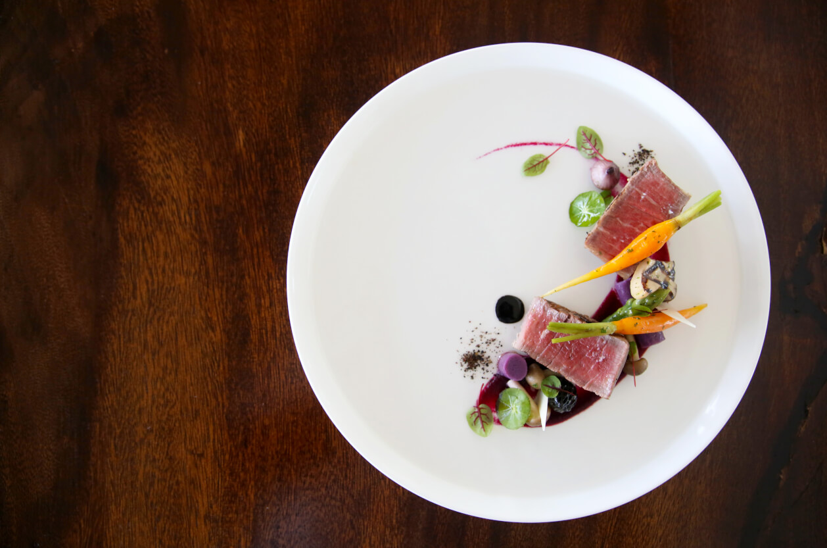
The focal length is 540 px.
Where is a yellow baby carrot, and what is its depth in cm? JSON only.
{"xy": [647, 242], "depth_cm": 30.6}
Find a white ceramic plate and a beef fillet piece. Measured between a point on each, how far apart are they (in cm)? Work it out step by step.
White ceramic plate: pixel (519, 239), depth ≈ 32.3 cm
Beef fillet piece: pixel (573, 353), depth ≈ 31.9 cm
Gap in the image plane ≈ 7.5 cm
Depth gap = 32.3 - 31.9 = 0.4 cm
Total distance = sqrt(gap in the image plane^2 + depth gap^2) = sqrt(7.5^2 + 0.4^2) = 7.5 cm
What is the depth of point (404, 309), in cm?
32.1
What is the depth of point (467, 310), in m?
0.323
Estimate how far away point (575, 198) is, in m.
0.320
